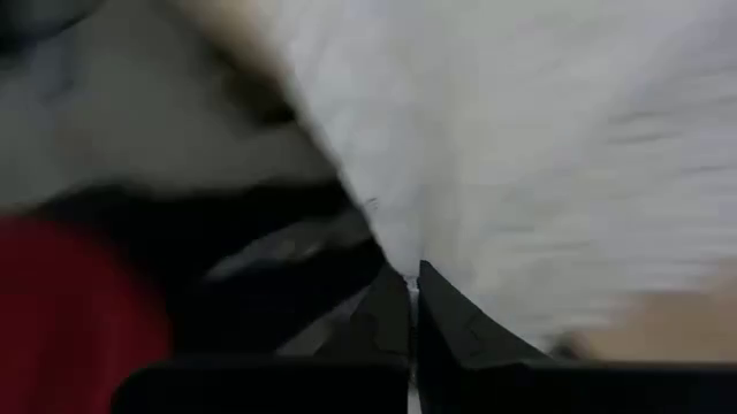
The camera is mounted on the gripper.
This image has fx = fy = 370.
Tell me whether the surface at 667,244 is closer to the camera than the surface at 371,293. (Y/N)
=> N
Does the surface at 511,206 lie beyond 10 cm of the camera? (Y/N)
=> Y
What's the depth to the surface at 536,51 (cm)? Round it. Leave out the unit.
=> 21
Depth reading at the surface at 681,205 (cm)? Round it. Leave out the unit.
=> 20
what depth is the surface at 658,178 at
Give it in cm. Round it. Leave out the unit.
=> 20
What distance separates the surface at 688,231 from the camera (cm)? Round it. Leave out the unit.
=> 20
